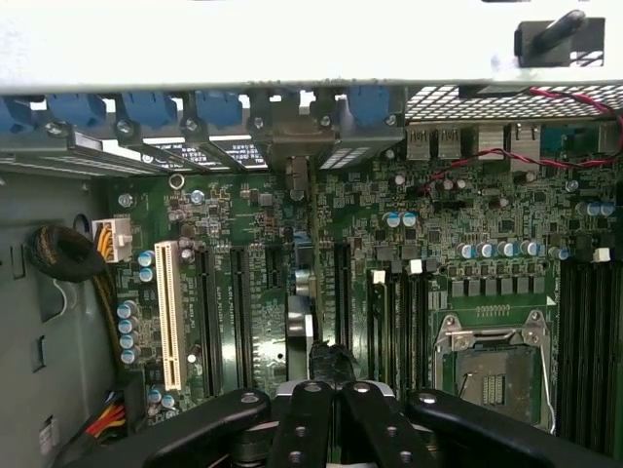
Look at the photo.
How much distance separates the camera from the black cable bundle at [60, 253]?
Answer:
I'd say 167 mm.
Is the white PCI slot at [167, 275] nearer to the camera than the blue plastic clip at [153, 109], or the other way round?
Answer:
The blue plastic clip sits closer.
